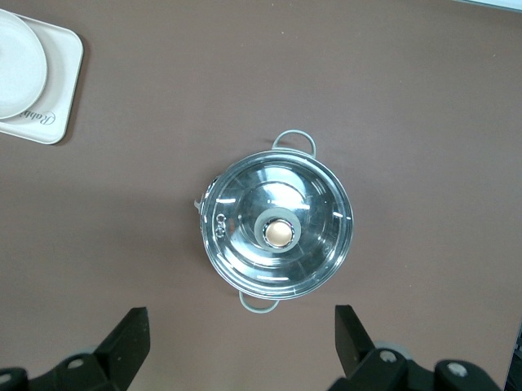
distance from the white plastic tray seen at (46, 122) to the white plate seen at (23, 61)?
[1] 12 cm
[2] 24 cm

[1] 12 cm

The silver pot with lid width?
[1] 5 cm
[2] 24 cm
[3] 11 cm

[2] 24 cm

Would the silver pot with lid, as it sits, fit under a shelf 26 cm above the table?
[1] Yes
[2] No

[1] Yes

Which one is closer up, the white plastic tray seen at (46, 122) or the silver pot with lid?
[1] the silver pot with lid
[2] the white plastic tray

[1] the silver pot with lid

